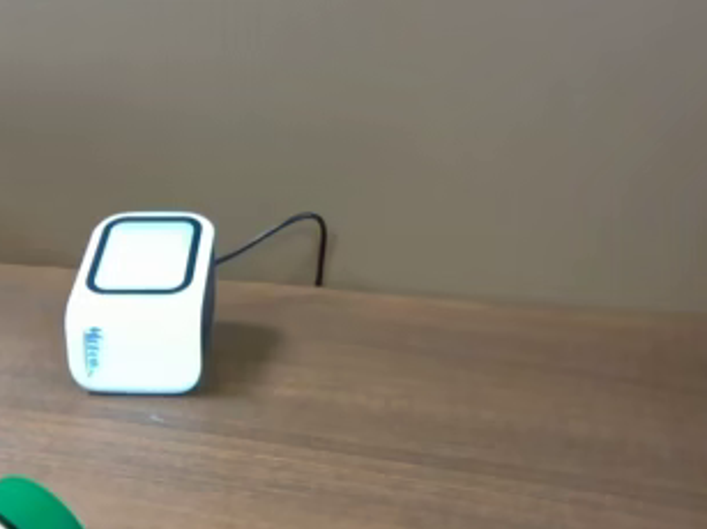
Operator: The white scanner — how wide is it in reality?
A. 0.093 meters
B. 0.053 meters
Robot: A
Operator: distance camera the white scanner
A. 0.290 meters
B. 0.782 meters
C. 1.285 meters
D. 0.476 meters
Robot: D
